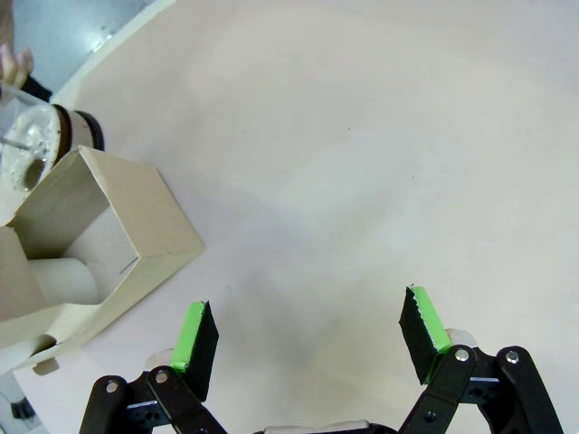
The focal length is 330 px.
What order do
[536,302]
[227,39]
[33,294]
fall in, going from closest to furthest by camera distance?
1. [33,294]
2. [536,302]
3. [227,39]

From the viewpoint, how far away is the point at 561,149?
8.40 inches

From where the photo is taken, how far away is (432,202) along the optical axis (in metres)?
0.229

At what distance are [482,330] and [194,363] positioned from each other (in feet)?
0.723

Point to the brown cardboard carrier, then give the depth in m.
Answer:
[99,236], 0.265 m

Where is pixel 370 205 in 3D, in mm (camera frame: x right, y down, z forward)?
(59, -12, 235)

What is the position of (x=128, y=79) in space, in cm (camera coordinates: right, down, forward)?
(-15.7, -13.9, 27.2)

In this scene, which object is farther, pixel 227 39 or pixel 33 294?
pixel 227 39

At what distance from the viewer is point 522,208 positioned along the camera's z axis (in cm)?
21.7

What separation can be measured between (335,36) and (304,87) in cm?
5.6

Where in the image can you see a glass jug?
[33, 146]

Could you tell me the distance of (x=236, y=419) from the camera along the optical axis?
0.782 feet

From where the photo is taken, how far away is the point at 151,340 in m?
0.252

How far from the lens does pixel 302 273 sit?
0.784 ft

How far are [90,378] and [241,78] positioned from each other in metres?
0.319

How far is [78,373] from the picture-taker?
26.2 centimetres

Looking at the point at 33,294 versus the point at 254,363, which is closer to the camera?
the point at 33,294

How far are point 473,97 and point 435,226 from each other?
115 millimetres

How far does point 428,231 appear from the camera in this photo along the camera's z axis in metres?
0.228
